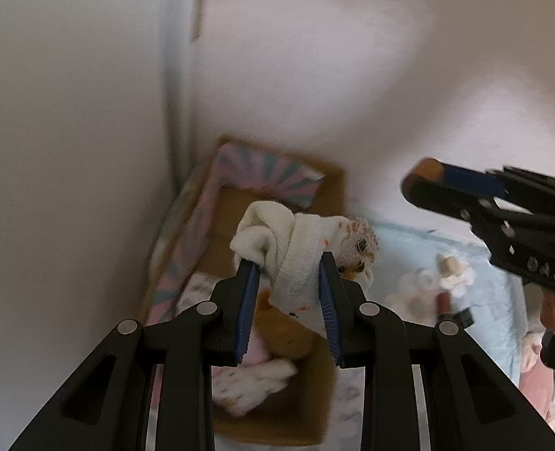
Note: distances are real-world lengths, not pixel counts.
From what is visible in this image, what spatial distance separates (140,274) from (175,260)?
85mm

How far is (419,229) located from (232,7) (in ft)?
1.475

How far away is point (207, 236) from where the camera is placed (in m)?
0.360

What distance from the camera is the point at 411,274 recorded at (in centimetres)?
41.1

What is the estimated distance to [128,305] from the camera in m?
0.285

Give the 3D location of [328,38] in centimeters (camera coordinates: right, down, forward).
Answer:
(5.1, -19.0, 22.4)

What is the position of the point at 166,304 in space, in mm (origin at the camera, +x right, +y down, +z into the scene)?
(-118, 86, 262)

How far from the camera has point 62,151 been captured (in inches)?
4.80

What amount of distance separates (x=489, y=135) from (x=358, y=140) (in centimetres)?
18.5

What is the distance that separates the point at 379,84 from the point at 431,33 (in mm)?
87

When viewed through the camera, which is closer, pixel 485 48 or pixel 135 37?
pixel 135 37

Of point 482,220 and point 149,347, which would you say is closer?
point 149,347

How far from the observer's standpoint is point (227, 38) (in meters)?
0.241

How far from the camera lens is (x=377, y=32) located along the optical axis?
0.669 ft

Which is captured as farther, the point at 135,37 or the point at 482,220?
the point at 135,37

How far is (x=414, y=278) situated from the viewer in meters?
0.408

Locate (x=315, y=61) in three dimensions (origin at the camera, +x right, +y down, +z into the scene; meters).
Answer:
(0.040, -0.176, 0.249)

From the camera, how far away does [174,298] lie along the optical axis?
285 mm

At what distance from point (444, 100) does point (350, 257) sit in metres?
0.253

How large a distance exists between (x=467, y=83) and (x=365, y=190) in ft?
0.735

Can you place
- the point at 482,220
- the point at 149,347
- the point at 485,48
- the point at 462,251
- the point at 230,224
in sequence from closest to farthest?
the point at 149,347
the point at 482,220
the point at 485,48
the point at 230,224
the point at 462,251

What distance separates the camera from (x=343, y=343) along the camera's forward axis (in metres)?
0.071

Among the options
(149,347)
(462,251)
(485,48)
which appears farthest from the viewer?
(462,251)
